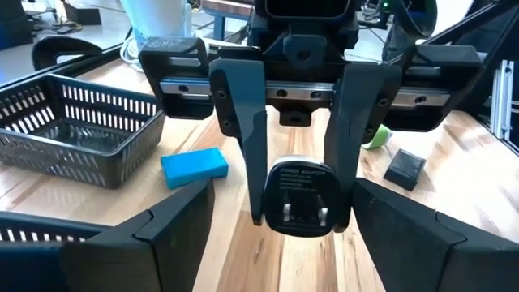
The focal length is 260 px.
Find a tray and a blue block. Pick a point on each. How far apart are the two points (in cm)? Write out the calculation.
Tray: at (82, 126), depth ≈ 31.1 cm
Blue block: at (191, 166), depth ≈ 26.5 cm
Offset across the image ≈ 15.1 cm
Depth offset = 31.1 − 26.5 = 4.6 cm
Total distance = √(offset across the image² + depth offset²) = √(15.1² + 4.6²) = 15.8 cm
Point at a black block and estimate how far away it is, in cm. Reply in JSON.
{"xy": [406, 166], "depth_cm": 32.2}
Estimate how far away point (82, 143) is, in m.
0.293
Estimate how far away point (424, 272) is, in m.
0.066
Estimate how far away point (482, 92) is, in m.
0.513
